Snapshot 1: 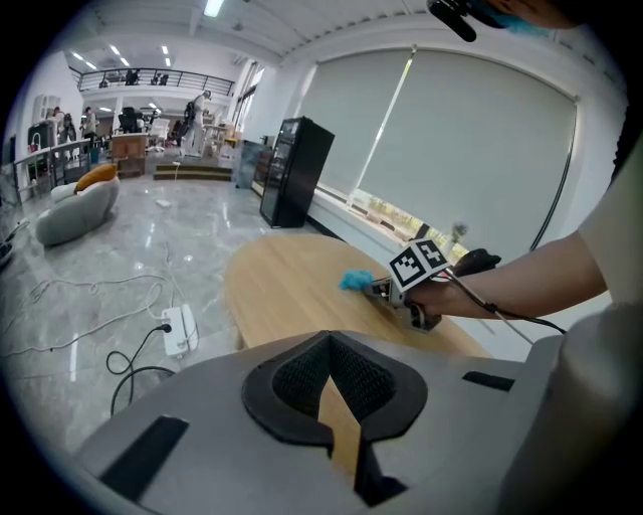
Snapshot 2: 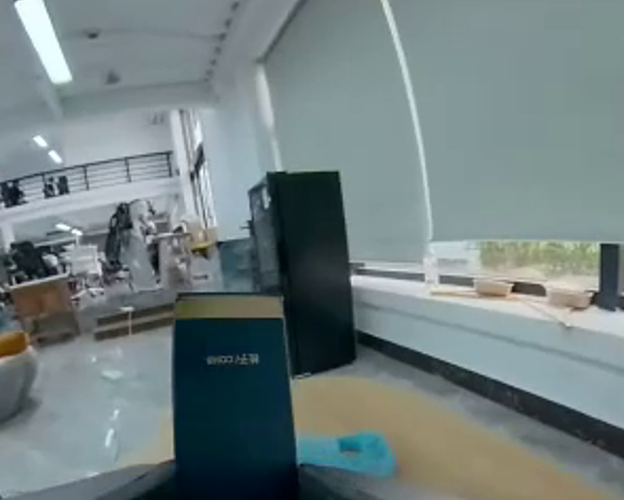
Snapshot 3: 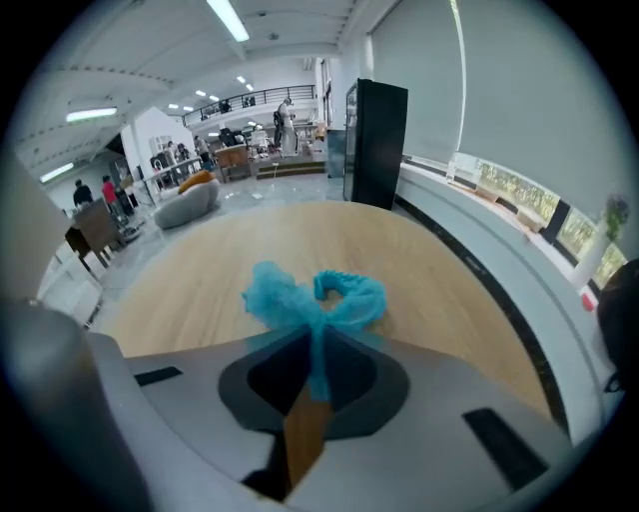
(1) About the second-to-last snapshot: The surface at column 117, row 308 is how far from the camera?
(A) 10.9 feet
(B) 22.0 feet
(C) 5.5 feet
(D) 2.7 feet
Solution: (A)
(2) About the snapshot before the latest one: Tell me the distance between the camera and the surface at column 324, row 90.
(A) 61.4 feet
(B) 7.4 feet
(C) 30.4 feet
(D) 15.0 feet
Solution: (B)
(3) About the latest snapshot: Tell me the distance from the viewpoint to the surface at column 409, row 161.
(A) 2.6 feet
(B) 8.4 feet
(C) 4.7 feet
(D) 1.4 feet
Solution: (C)
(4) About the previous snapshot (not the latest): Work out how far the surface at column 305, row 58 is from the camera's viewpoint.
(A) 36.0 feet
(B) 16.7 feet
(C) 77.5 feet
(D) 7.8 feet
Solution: (D)
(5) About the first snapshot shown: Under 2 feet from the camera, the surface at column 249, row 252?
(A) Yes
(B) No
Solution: (A)
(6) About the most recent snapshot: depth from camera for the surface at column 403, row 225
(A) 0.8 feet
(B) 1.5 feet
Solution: (A)
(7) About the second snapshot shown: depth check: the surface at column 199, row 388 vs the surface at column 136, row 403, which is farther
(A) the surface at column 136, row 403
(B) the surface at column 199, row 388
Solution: (A)
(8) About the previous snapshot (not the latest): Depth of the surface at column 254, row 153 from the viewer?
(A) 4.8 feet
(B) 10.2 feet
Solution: (B)
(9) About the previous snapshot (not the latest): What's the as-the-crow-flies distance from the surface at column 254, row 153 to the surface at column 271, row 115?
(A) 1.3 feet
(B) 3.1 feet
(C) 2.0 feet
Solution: (A)
